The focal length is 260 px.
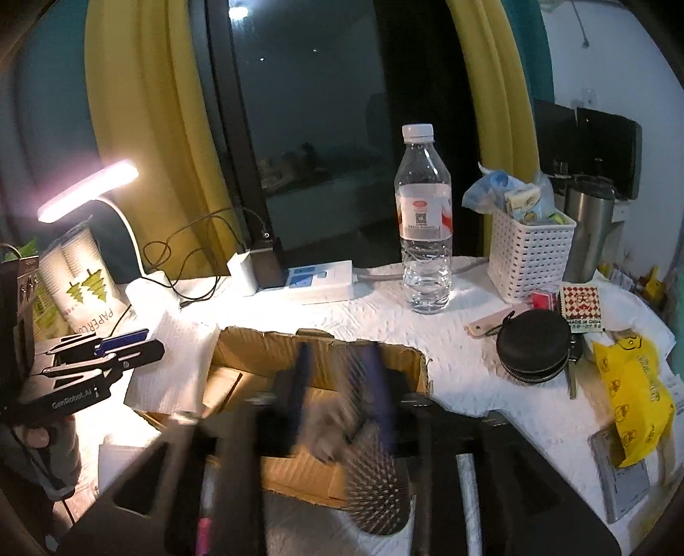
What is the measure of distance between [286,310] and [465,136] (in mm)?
850

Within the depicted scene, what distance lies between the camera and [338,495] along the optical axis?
156mm

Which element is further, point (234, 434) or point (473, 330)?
point (473, 330)

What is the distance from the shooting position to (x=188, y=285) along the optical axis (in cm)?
47.9

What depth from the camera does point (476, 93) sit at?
0.563m

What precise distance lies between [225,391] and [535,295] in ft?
1.275

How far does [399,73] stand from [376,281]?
2.503 ft

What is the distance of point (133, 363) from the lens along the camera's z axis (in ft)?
0.501

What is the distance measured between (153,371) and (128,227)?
0.282 meters

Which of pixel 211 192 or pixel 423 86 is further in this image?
pixel 423 86

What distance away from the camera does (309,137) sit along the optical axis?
0.708 m

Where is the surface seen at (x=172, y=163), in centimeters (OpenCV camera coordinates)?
(-36.9, -26.2, 46.3)

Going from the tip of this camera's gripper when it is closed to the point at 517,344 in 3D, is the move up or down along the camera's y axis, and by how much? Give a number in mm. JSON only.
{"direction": "down", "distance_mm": 26}

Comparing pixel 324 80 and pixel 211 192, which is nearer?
pixel 211 192

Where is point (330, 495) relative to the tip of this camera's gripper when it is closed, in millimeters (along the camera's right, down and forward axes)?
(-6, 133, 27)

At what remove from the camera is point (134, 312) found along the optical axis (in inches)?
16.62

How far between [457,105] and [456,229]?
0.466m

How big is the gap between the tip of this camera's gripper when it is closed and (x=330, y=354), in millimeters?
98

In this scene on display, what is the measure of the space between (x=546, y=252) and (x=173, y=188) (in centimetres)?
69.0

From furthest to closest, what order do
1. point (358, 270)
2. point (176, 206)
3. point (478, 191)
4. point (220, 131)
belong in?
point (220, 131)
point (176, 206)
point (358, 270)
point (478, 191)

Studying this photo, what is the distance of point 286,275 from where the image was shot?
398mm

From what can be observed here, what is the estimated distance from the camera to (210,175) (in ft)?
1.629

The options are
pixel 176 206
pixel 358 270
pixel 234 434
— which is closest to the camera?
pixel 234 434

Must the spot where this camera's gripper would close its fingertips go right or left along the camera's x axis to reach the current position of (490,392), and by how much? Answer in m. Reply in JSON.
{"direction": "right", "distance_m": 0.148}

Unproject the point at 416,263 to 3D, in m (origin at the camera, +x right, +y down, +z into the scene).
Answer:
(0.090, -0.019, 0.293)

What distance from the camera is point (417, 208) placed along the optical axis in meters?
0.253

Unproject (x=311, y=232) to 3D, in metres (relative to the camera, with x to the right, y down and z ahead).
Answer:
(-0.085, -0.161, 0.871)
